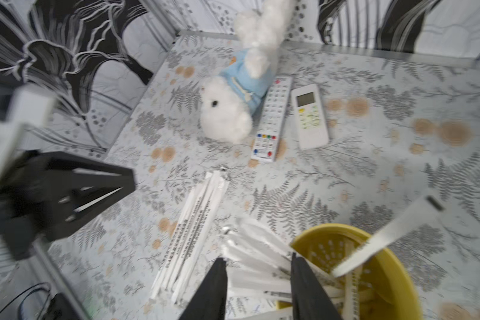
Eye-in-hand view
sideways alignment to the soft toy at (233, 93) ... 5.2 cm left
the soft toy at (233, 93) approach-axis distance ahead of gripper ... 32.1 cm
